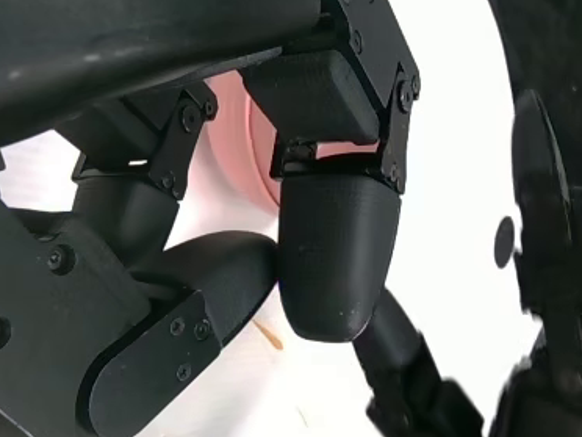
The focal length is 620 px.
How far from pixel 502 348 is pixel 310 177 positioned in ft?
2.05

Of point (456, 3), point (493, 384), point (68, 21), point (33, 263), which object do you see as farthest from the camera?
point (493, 384)

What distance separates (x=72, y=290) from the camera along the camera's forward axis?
0.09 metres

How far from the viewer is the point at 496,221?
63.3cm

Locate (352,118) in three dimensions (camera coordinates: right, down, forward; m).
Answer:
(0.012, -0.020, 0.120)

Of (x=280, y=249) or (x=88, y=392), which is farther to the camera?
(x=280, y=249)

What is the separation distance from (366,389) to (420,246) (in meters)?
0.12

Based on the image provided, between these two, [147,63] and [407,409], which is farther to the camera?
[407,409]

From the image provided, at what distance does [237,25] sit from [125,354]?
0.05 meters

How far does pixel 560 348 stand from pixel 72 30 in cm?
19.0

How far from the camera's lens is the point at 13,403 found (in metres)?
0.08

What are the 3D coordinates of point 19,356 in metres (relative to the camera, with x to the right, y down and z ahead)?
(-0.035, 0.018, 0.084)

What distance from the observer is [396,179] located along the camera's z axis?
0.13 metres

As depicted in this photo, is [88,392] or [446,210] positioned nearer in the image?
[88,392]

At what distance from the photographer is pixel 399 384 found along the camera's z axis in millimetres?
244

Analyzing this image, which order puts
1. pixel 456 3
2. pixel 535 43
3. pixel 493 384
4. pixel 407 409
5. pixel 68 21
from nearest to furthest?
pixel 68 21, pixel 407 409, pixel 456 3, pixel 493 384, pixel 535 43

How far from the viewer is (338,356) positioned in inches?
17.54

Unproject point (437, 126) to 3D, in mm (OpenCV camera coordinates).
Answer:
(123, -78, 514)

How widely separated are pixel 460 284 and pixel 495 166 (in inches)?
4.96

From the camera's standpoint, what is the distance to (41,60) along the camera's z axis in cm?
6.2

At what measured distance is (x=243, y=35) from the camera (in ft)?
0.27

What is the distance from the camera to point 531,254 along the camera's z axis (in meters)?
0.22

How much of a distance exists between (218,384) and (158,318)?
0.27m
